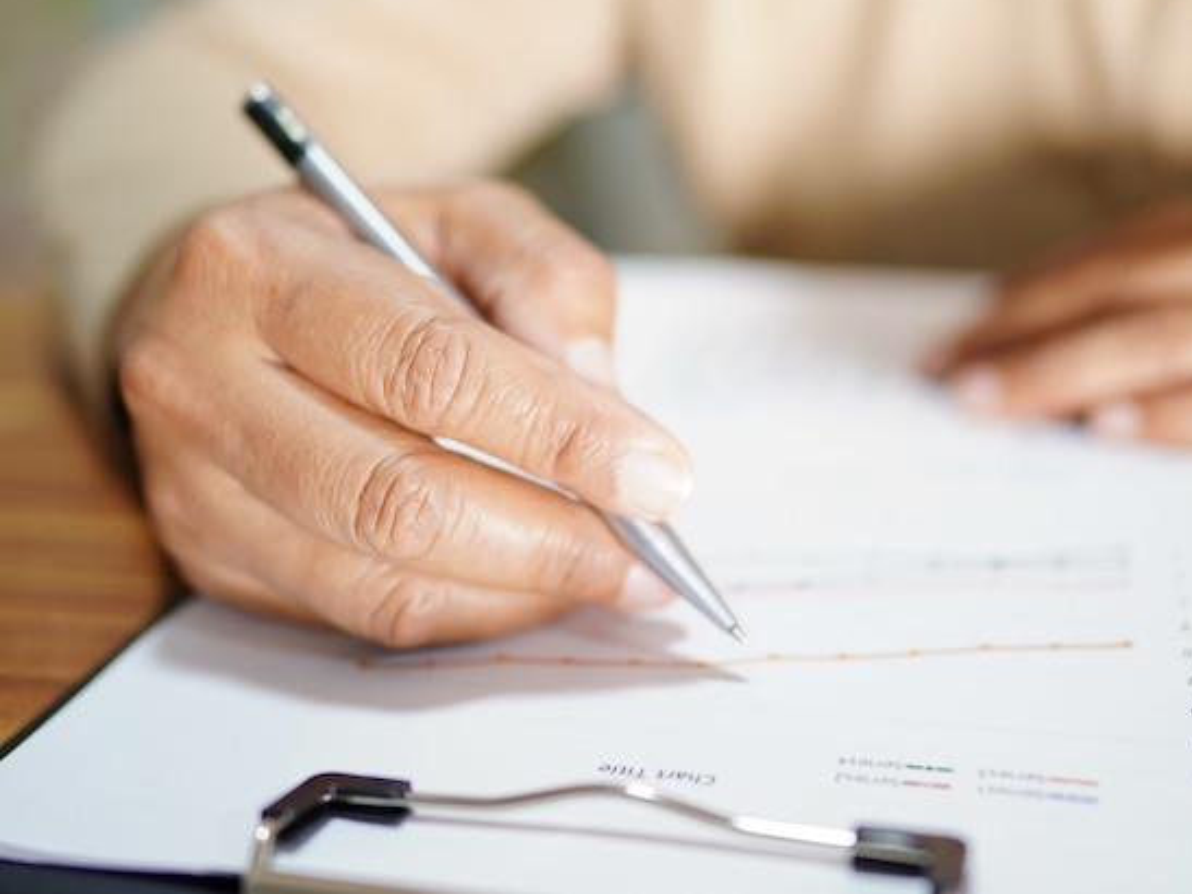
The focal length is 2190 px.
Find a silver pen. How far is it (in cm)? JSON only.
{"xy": [399, 249], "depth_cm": 36.9}
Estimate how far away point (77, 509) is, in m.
0.434
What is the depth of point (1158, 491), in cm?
40.6
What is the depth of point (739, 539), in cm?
39.0
